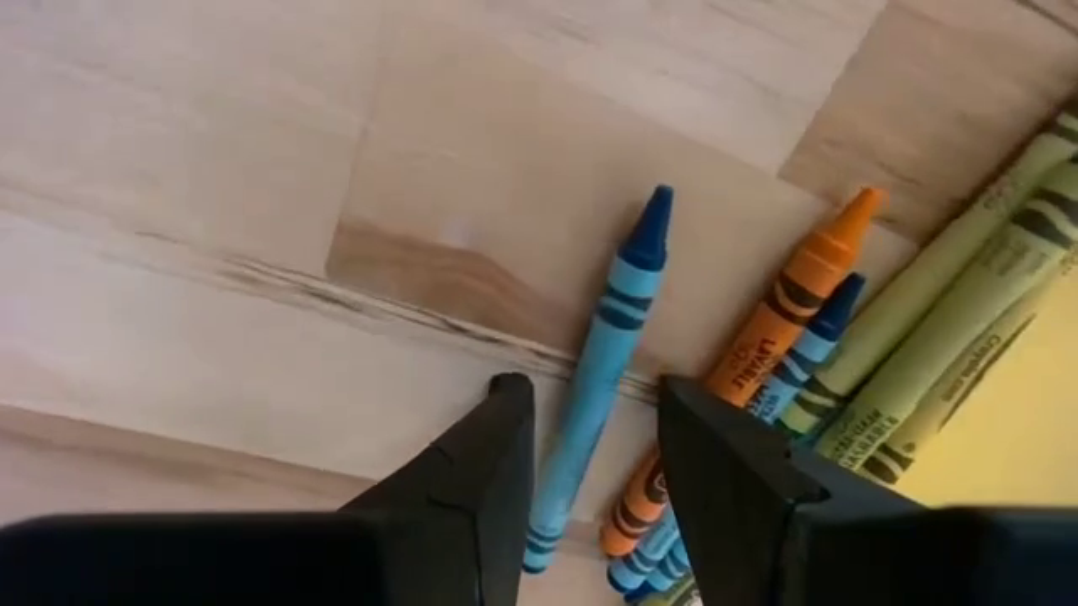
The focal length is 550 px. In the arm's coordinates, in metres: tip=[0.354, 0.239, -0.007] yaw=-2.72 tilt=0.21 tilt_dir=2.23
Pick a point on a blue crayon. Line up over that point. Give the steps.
Blue crayon: at (634, 278)
Where the gripper would land: (600, 396)
Error right in the picture ~ 0.003 m
Error up in the picture ~ 0.029 m
Picture right, in the arm's axes = (cos(yaw), sin(yaw)) = (cos(-2.72), sin(-2.72)) = (-0.912, -0.409)
Picture up, in the arm's axes = (-sin(yaw), cos(yaw)) = (0.409, -0.912)
Move = error right * picture right + error up * picture up = 0.003 * (-0.912, -0.409) + 0.029 * (0.409, -0.912) = (0.009, -0.028) m
Target = tip + move = (0.354, 0.239) + (0.009, -0.028) = (0.363, 0.211) m
Distance to move = sqrt(0.009**2 + (-0.028)**2) = 0.029 m
Already lined up (within 0.02 m)? 0.029 >= 0.02, so no
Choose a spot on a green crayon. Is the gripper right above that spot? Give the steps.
Green crayon: at (896, 310)
Where the gripper would land: (600, 396)
Error right in the picture ~ 0.055 m
Error up in the picture ~ 0.019 m
Picture right, in the arm's axes = (cos(yaw), sin(yaw)) = (cos(-2.72), sin(-2.72)) = (-0.912, -0.409)
Picture up, in the arm's axes = (-sin(yaw), cos(yaw)) = (0.409, -0.912)
Move = error right * picture right + error up * picture up = 0.055 * (-0.912, -0.409) + 0.019 * (0.409, -0.912) = (-0.042, -0.040) m
Target = tip + move = (0.354, 0.239) + (-0.042, -0.040) = (0.312, 0.199) m
Distance to move = sqrt((-0.042)**2 + (-0.040)**2) = 0.058 m
Lined up (within 0.02 m)? 0.058 >= 0.02, so no
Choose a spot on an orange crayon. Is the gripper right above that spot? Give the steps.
Orange crayon: at (817, 268)
Where the gripper would land: (600, 396)
Error right in the picture ~ 0.036 m
Error up in the picture ~ 0.029 m
Picture right, in the arm's axes = (cos(yaw), sin(yaw)) = (cos(-2.72), sin(-2.72)) = (-0.912, -0.409)
Picture up, in the arm's axes = (-sin(yaw), cos(yaw)) = (0.409, -0.912)
Move = error right * picture right + error up * picture up = 0.036 * (-0.912, -0.409) + 0.029 * (0.409, -0.912) = (-0.021, -0.041) m
Target = tip + move = (0.354, 0.239) + (-0.021, -0.041) = (0.333, 0.198) m
Distance to move = sqrt((-0.021)**2 + (-0.041)**2) = 0.046 m
Lined up (within 0.02 m)? 0.046 >= 0.02, so no
